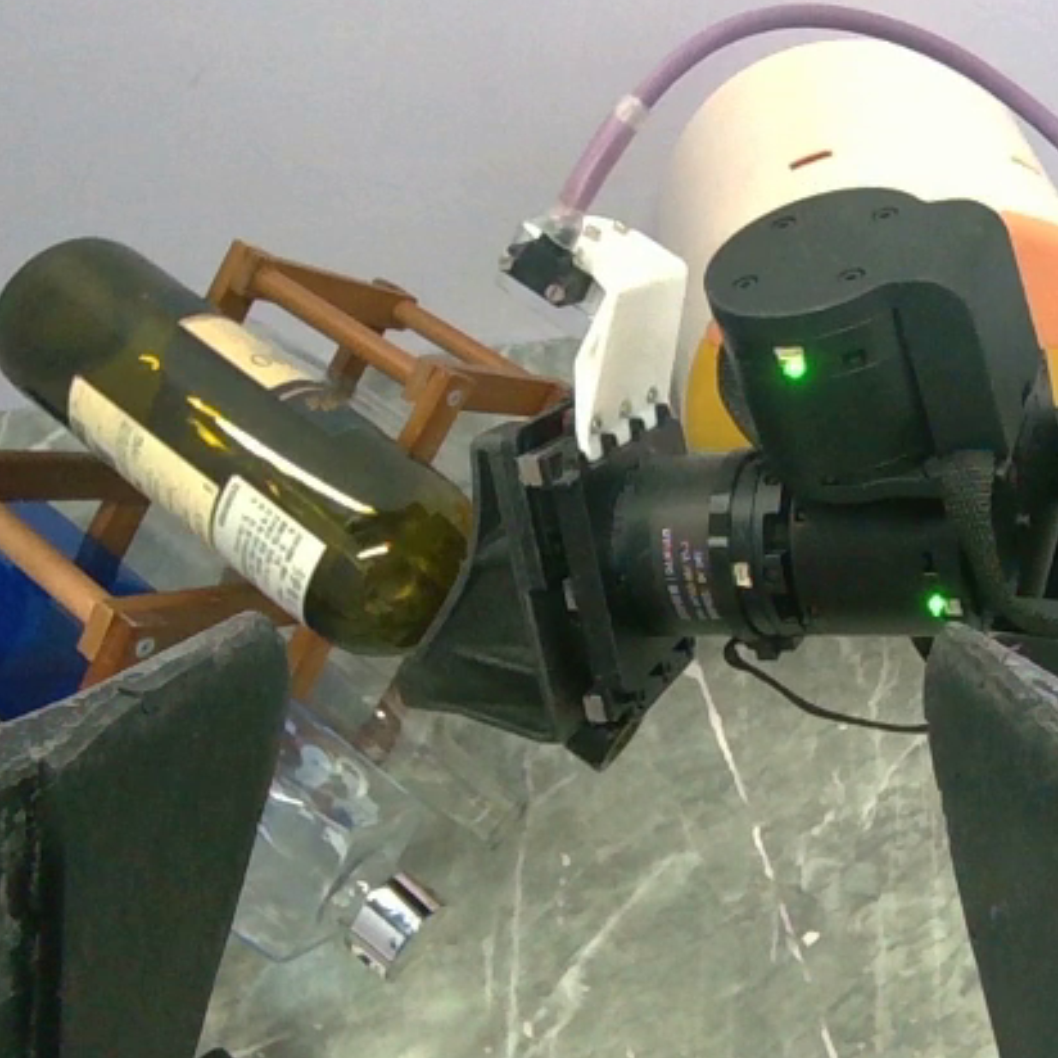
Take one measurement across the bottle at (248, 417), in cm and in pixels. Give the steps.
Actual span ≈ 7.4 cm
Edge pixels: (171, 513), (294, 361)
Apparent span = √((294 − 171)² + (513 − 361)²) = 196 px
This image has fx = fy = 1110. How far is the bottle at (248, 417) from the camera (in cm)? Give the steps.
Distance = focal length × actual span / apparent span = 1110 × 7.4 / 196 = 41.9 cm
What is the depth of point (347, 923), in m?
0.395
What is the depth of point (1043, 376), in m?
0.286
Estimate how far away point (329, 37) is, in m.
0.612
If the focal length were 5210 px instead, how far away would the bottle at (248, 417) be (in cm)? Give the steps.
Distance = focal length × actual span / apparent span = 5210 × 7.4 / 196 = 196.7 cm
